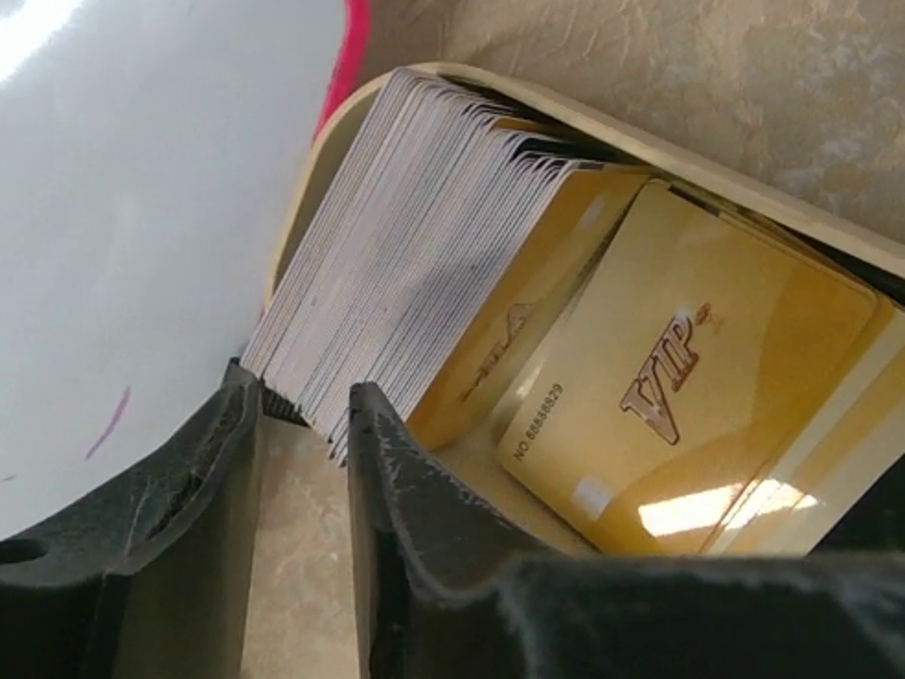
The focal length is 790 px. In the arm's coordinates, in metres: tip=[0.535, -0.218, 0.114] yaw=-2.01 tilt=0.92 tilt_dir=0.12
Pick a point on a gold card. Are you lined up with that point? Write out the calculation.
Gold card: pixel (703, 370)
Going straight down, the gripper lands at: (395, 369)
Offset right in the image ~ 0.055 m
Offset up in the image ~ 0.000 m
Image right, in the arm's axes = (cos(yaw), sin(yaw)) = (cos(-2.01), sin(-2.01)) = (-0.425, -0.905)
Image up, in the arm's axes = (-sin(yaw), cos(yaw)) = (0.905, -0.425)
Move = offset right * image right + offset up * image up = 0.055 * (-0.425, -0.905) + 0.000 * (0.905, -0.425) = (-0.023, -0.050) m
New position = tip + move = (0.535, -0.218) + (-0.023, -0.050) = (0.512, -0.268) m
Distance to move = sqrt((-0.023)**2 + (-0.050)**2) = 0.055 m
Lined up (within 0.02 m)? 0.055 >= 0.02, so no
